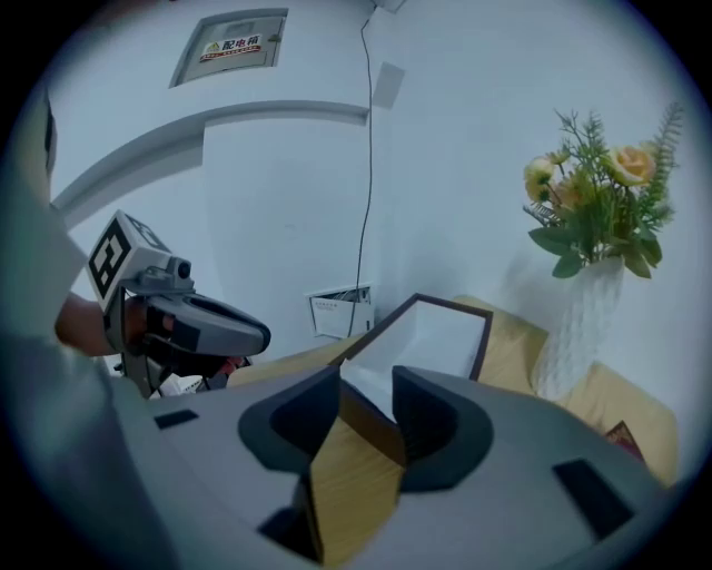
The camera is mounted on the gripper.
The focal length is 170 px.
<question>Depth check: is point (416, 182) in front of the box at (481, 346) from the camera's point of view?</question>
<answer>no</answer>
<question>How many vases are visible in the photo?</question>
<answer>One</answer>
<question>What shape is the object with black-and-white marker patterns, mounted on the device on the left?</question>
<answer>A cube</answer>
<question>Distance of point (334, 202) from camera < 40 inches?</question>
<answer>yes</answer>
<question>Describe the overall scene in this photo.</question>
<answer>A fisheye view shows a gripper's dark jaws in front of a table with a tan covering, which holds an open white tray with a dark rim and a white textured vase of yellow and peach flowers. On the left, a person holds another gripper device with a patterned marker on it. Behind them are pale walls with a cable hanging down and a panel bearing a Chinese sign up high.</answer>
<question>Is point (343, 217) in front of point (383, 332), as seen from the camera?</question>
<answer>no</answer>
